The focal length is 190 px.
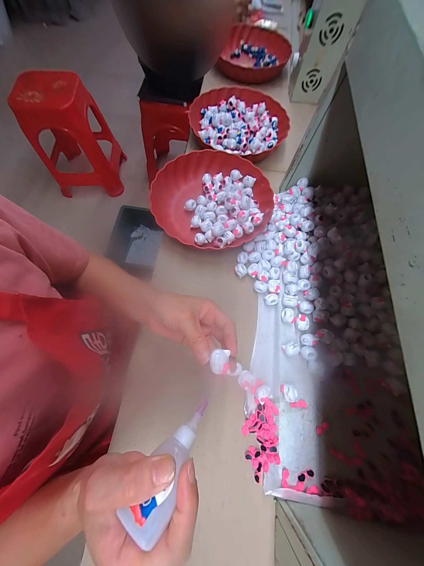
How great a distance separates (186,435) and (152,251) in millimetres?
1151

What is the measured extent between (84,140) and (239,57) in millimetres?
835

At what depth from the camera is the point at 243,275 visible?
380 mm

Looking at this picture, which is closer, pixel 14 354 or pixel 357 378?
pixel 14 354

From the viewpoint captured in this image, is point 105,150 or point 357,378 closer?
point 357,378

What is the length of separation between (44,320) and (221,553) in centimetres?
37.6

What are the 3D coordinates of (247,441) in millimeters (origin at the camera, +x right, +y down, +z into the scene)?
(54, 243, 296)

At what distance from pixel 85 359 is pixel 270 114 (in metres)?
0.673

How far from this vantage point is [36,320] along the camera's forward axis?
0.193 metres

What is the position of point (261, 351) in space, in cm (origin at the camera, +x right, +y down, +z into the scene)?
(8.8, 12.2, 34.4)

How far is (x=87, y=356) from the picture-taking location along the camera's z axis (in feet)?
0.826

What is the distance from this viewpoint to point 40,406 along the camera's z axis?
0.198 m

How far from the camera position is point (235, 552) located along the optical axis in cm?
25.9

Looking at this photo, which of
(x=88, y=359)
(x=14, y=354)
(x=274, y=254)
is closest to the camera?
(x=14, y=354)

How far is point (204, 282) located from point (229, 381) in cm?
18.8

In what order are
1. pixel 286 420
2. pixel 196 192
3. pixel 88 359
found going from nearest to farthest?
pixel 88 359, pixel 286 420, pixel 196 192

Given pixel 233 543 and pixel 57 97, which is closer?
pixel 233 543

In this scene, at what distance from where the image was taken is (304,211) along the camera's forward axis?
390 millimetres

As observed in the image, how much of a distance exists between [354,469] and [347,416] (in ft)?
0.211

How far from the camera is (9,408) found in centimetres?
17.3

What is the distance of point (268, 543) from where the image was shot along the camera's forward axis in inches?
10.11

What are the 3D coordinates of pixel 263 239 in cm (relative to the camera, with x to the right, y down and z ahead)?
(10.6, -9.0, 40.1)

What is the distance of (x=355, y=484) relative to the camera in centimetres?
27.1
